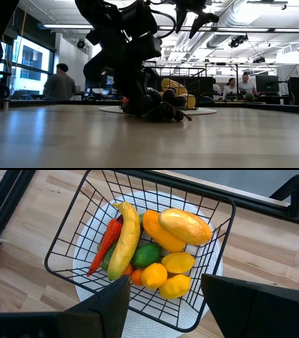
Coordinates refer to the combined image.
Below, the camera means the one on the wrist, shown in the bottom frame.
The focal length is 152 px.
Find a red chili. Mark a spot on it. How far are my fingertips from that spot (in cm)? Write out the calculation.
Where the fingertips would meet: at (167, 280), depth ≈ 10.9 cm
Red chili: at (105, 244), depth ≈ 33.7 cm
Forward = object depth - fingertip depth = 33.7 - 10.9 = 22.8 cm
Right of the fingertips ≈ -11.5 cm
Down from the fingertips ≈ -4.1 cm
Total distance = sqrt(forward^2 + right^2 + down^2) = sqrt(22.8^2 + (-11.5)^2 + (-4.1)^2) = 25.9 cm
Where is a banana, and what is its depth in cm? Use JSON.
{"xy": [124, 240], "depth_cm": 31.3}
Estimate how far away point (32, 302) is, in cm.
39.4
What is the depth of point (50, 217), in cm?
43.4
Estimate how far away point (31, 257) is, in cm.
41.8
